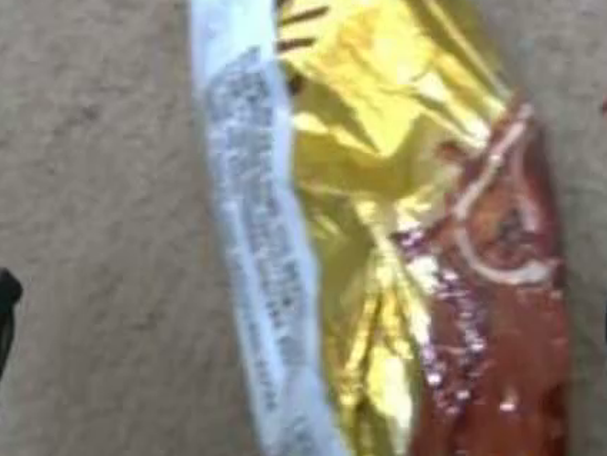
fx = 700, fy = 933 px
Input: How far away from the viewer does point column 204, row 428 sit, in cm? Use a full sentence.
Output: From where the picture was taken, point column 204, row 428 is about 14.1 cm away.
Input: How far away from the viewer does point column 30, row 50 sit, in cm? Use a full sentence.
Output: From where the picture was taken, point column 30, row 50 is about 17.9 cm away.
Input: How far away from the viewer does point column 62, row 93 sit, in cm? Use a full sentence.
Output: From where the picture was taken, point column 62, row 93 is about 17.3 cm away.
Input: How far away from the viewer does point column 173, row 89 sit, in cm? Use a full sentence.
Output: From where the picture was taken, point column 173, row 89 is about 16.7 cm away.
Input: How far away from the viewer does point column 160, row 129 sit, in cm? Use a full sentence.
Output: From where the picture was taken, point column 160, row 129 is about 16.4 cm away.
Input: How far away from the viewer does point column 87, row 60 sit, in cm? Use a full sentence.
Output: From where the picture was taken, point column 87, row 60 is about 17.4 cm away.
